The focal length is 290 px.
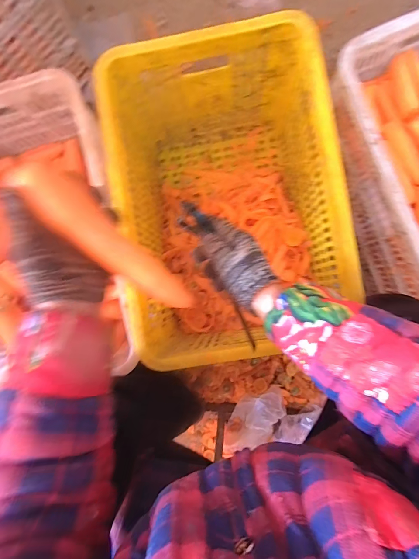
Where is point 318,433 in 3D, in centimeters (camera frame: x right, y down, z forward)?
(13.7, 19.3, 35.8)

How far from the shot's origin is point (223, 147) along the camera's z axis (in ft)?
2.451

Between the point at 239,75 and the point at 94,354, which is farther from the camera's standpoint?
the point at 239,75

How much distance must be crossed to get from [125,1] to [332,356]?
1039 millimetres

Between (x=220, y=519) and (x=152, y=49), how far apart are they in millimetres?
617

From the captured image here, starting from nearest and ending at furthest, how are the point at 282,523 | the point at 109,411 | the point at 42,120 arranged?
the point at 282,523, the point at 109,411, the point at 42,120

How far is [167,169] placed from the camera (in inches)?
29.92

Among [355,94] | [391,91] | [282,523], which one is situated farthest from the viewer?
[391,91]

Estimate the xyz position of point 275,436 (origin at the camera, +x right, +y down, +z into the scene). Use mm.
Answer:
(150, 357, 654)

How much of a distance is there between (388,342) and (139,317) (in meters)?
0.347

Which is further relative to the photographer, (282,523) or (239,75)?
(239,75)

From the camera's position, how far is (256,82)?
1.927 feet

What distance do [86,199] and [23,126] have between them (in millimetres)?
493

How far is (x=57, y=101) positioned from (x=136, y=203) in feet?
0.825

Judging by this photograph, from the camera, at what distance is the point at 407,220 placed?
45.2cm

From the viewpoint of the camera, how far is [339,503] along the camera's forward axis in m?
0.175

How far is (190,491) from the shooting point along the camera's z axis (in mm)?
228

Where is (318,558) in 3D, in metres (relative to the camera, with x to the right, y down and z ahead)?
(0.065, 0.165, 0.169)

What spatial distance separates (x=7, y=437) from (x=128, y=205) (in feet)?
1.179

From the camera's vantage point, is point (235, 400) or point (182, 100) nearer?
point (182, 100)

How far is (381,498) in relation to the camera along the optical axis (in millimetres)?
176

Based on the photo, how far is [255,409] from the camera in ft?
2.141

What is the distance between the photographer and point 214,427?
28.44 inches
